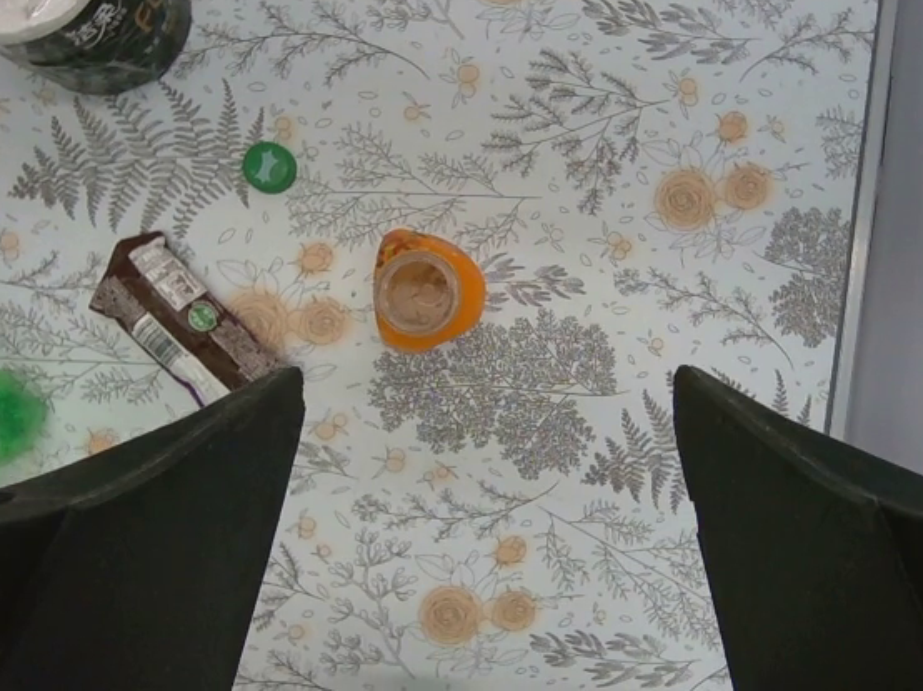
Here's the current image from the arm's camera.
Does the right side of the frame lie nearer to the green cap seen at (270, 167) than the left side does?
no
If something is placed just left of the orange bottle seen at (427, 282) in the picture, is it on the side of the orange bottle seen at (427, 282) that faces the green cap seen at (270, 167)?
yes
